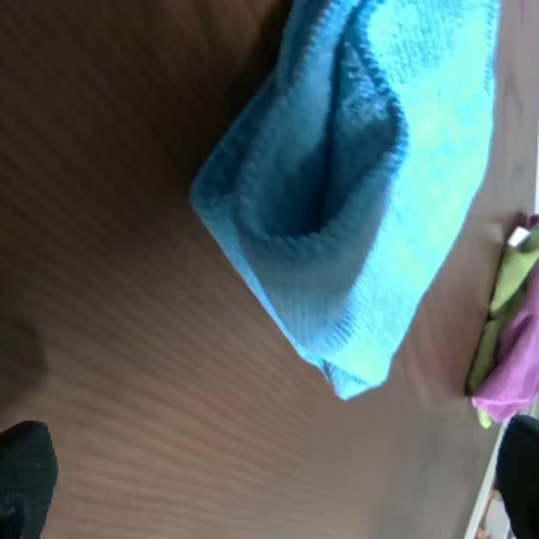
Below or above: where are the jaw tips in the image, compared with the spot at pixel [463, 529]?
above
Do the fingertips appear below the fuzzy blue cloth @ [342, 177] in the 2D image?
yes
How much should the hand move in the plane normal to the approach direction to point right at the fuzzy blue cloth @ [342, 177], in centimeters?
right 2.0; up 3.8
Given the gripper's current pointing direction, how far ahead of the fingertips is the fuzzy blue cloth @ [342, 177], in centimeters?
5.3
